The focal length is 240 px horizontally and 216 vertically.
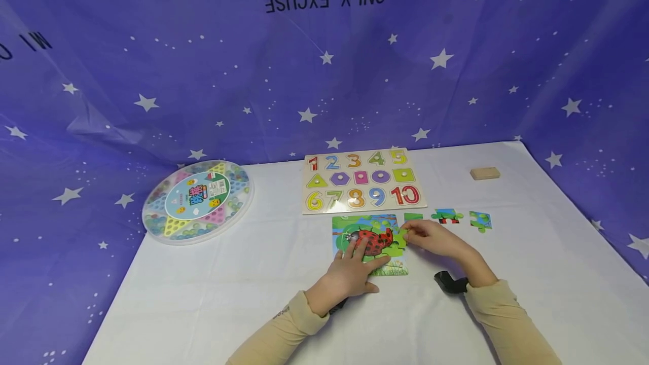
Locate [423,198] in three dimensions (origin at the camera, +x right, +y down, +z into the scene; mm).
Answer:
(234, 42, 571)

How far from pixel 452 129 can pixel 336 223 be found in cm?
42.6

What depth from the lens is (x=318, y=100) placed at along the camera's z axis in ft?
1.79

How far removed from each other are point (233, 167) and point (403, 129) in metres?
0.49

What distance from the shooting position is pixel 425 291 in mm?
441

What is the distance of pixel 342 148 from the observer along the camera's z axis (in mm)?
691

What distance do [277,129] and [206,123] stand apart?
0.17 metres

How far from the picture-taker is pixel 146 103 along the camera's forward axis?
1.592 ft

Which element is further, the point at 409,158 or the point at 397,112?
the point at 409,158

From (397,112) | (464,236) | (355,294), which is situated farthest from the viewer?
(397,112)

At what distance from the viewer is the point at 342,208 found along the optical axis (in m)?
0.57

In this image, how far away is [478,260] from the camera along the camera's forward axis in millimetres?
383

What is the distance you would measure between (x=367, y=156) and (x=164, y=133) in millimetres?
524

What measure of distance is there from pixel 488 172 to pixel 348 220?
14.96 inches

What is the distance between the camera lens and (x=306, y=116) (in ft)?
1.90

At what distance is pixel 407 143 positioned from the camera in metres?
0.68

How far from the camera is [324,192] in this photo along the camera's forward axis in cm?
60.4

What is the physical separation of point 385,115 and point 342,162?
0.580 feet

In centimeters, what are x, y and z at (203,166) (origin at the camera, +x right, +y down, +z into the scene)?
(-35.7, -5.3, 69.3)

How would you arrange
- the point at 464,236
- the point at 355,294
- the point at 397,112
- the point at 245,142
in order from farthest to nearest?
the point at 245,142 → the point at 397,112 → the point at 464,236 → the point at 355,294

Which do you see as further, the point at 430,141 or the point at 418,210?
the point at 430,141

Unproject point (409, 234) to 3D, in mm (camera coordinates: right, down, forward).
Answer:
(169, 115, 481)
